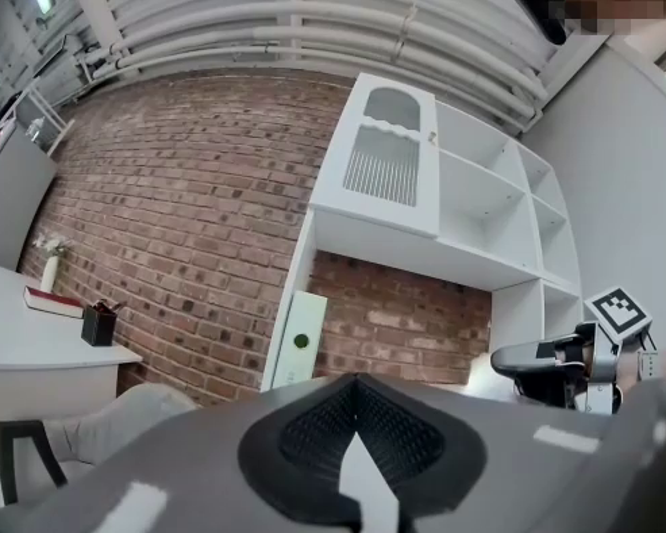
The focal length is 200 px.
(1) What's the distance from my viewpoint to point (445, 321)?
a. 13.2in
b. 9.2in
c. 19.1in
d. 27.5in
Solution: d. 27.5in
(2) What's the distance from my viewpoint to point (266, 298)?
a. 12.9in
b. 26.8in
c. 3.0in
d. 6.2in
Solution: b. 26.8in
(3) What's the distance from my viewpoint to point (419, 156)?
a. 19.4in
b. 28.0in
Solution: a. 19.4in
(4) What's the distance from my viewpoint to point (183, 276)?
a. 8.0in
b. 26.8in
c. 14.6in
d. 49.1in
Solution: b. 26.8in
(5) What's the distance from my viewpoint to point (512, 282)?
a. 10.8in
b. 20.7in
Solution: b. 20.7in
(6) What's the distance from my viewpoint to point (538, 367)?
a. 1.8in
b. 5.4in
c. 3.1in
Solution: b. 5.4in
